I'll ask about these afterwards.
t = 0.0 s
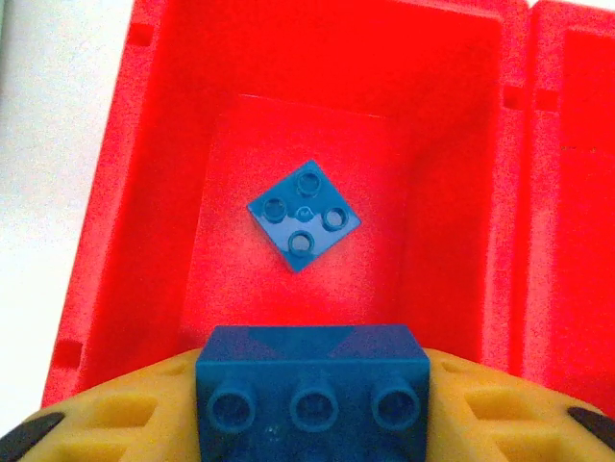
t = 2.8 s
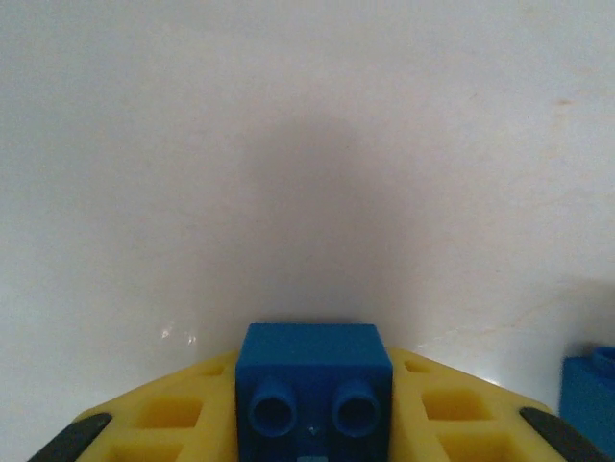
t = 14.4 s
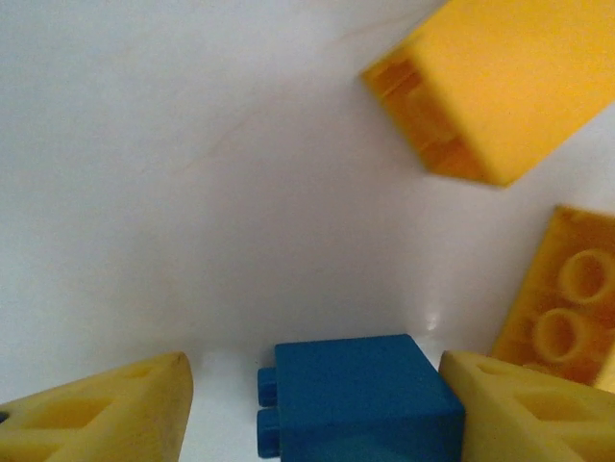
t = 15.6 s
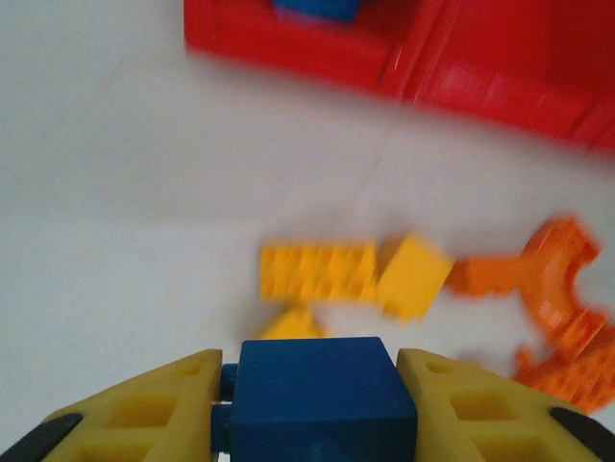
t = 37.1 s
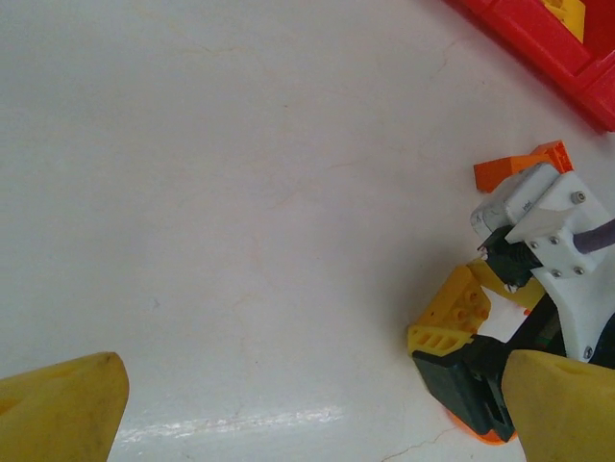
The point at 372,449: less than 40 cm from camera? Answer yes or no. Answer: Yes.
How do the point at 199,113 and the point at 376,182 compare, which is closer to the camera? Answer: The point at 199,113.
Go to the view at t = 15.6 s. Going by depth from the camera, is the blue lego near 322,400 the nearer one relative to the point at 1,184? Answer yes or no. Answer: Yes.
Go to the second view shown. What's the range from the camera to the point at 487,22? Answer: 8.6 cm.
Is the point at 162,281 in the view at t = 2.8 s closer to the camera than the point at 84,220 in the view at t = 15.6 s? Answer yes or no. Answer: Yes.
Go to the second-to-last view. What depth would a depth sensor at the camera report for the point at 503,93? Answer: 20.8 cm.
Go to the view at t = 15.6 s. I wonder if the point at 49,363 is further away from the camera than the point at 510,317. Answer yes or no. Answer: No.
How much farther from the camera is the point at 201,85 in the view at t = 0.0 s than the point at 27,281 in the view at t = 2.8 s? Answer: 5.6 cm.
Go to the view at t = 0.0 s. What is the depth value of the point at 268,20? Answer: 12.9 cm.
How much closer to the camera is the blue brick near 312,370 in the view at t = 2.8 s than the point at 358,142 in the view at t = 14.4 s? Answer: 2.0 cm.
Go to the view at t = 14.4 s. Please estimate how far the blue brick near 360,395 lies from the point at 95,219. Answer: 7.3 cm.
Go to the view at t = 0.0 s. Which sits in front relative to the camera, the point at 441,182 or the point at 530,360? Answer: The point at 530,360.
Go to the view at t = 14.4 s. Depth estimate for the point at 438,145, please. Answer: 7.8 cm.
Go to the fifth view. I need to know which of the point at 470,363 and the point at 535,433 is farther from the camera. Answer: The point at 470,363.
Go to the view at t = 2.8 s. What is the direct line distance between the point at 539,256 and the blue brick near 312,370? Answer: 6.6 cm.
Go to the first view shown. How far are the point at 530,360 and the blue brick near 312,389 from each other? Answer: 6.8 cm.
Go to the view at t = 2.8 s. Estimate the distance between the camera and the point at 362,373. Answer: 7.3 cm.
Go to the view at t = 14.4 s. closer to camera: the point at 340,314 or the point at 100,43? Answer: The point at 100,43.
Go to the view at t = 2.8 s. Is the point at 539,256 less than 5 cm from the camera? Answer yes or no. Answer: No.
